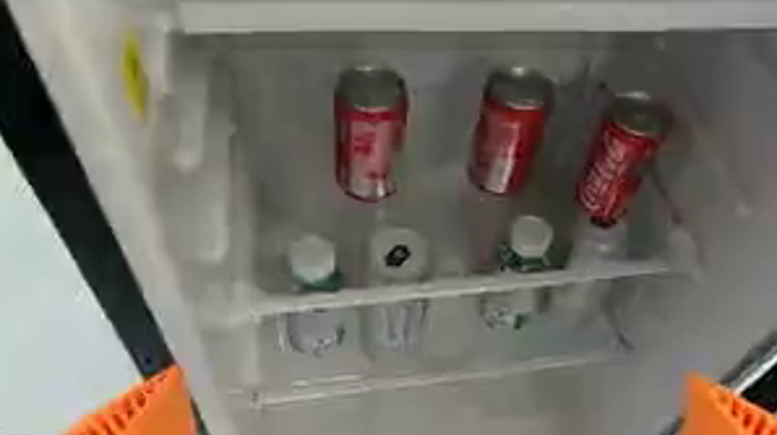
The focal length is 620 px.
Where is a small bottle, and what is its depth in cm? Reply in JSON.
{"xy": [311, 259], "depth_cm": 53.7}
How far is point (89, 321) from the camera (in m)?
0.839
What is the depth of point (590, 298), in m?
0.634
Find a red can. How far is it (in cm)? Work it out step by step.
Position in the image: (514, 108)
Edges: (495, 194), (524, 70)
Size in the image = √((524 − 495)² + (194 − 70)²) = 127 px
Physical size ≈ 10.7 cm
Depth = focal length × physical size / size in the image = 620 × 10.7 / 127 = 52.2 cm
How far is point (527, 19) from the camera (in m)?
0.316
